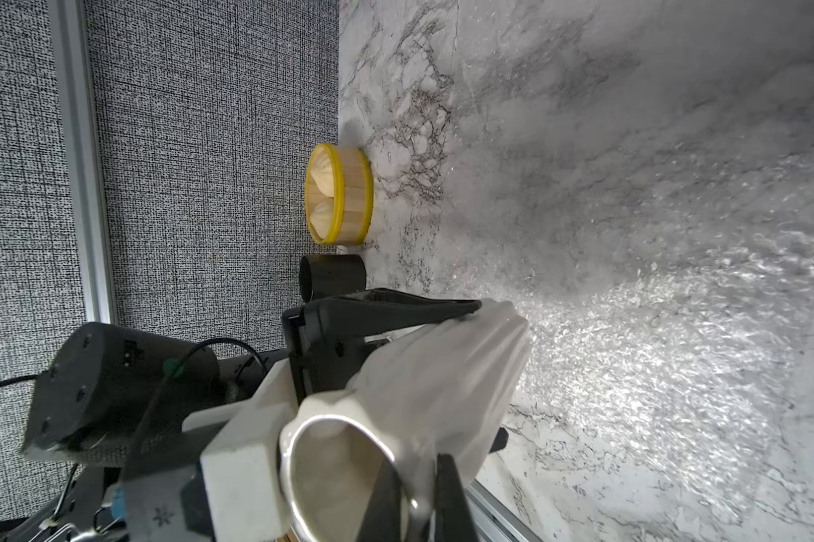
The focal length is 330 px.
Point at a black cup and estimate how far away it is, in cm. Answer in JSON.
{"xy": [331, 273], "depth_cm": 56.8}
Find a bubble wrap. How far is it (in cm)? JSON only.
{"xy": [676, 335], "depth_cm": 22.4}
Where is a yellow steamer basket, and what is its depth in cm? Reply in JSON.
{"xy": [338, 202], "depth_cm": 53.5}
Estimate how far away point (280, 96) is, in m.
0.654
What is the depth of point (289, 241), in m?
0.714
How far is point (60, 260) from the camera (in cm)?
52.3
